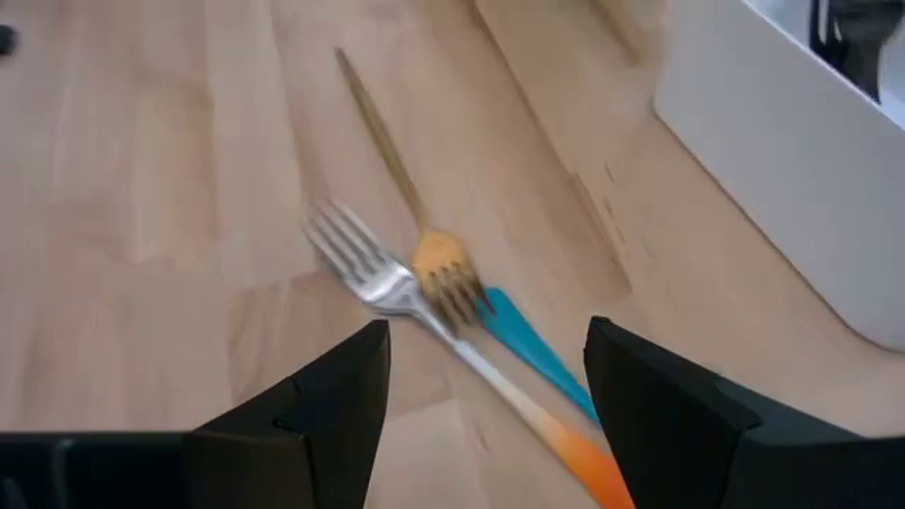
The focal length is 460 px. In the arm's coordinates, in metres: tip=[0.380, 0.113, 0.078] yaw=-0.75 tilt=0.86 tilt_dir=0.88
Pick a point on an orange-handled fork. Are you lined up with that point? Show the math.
Orange-handled fork: at (426, 318)
Spot straight below the gripper: (491, 409)
Offset right in the image ≈ -0.028 m
Offset up in the image ≈ 0.039 m
Image right, in the arm's axes = (cos(yaw), sin(yaw)) = (cos(-0.75), sin(-0.75)) = (0.732, -0.682)
Image up, in the arm's axes = (-sin(yaw), cos(yaw)) = (0.682, 0.732)
Move = offset right * image right + offset up * image up = -0.028 * (0.732, -0.682) + 0.039 * (0.682, 0.732) = (0.006, 0.048) m
Target = tip + move = (0.380, 0.113) + (0.006, 0.048) = (0.386, 0.161) m
Length of the move = sqrt(0.006^2 + 0.048^2) = 0.048 m
Lined up (within 0.02 m)? 0.048 >= 0.02, so no
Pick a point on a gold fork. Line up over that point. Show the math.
Gold fork: at (426, 255)
Spot straight below the gripper: (491, 409)
Offset right in the image ≈ -0.029 m
Offset up in the image ≈ 0.072 m
Image right, in the arm's axes = (cos(yaw), sin(yaw)) = (cos(-0.75), sin(-0.75)) = (0.732, -0.682)
Image up, in the arm's axes = (-sin(yaw), cos(yaw)) = (0.682, 0.732)
Move = offset right * image right + offset up * image up = -0.029 * (0.732, -0.682) + 0.072 * (0.682, 0.732) = (0.028, 0.072) m
Target = tip + move = (0.380, 0.113) + (0.028, 0.072) = (0.408, 0.185) m
Length of the move = sqrt(0.028^2 + 0.072^2) = 0.077 m
Already lined up (within 0.02 m)? 0.077 >= 0.02, so no
